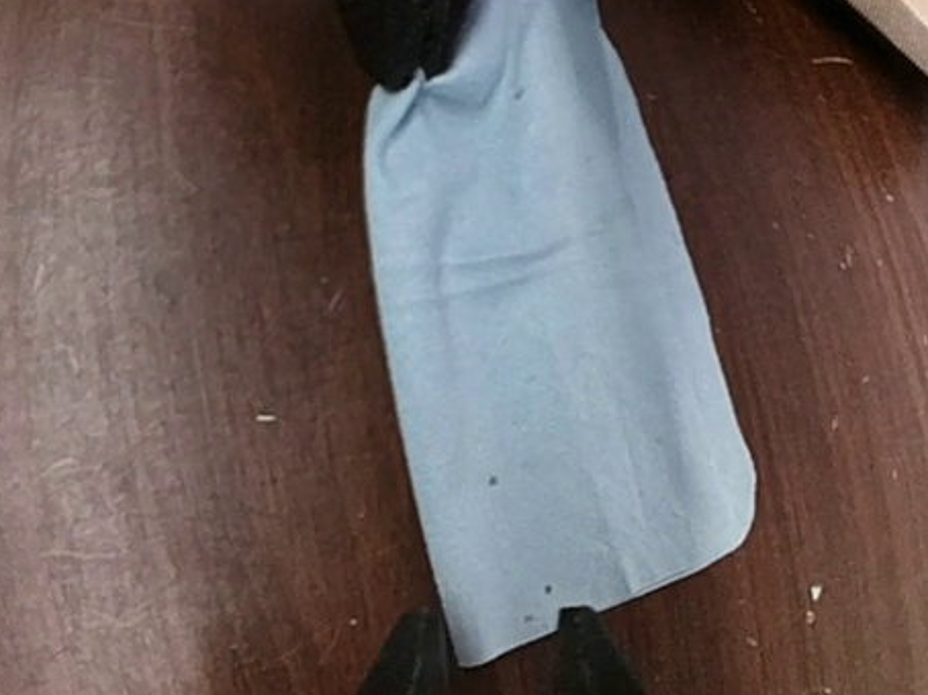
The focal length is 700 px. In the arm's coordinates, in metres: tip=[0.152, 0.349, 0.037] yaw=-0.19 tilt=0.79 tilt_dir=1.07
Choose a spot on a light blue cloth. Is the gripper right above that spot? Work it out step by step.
Light blue cloth: pixel (585, 475)
Going straight down, the gripper lands at: (457, 610)
Offset right in the picture ≈ 0.027 m
Offset up in the picture ≈ 0.025 m
Picture right, in the arm's axes = (cos(yaw), sin(yaw)) = (cos(-0.19), sin(-0.19)) = (0.982, -0.189)
Picture up, in the arm's axes = (-sin(yaw), cos(yaw)) = (0.189, 0.982)
Move = offset right × picture right + offset up × picture up = 0.027 × (0.982, -0.189) + 0.025 × (0.189, 0.982) = (0.031, 0.019) m
Goal = tip + move = (0.152, 0.349) + (0.031, 0.019) = (0.183, 0.368) m
Length of the move = √(0.031² + 0.019²) = 0.036 m
Lined up (within 0.02 m)? 0.036 ≥ 0.02, so no
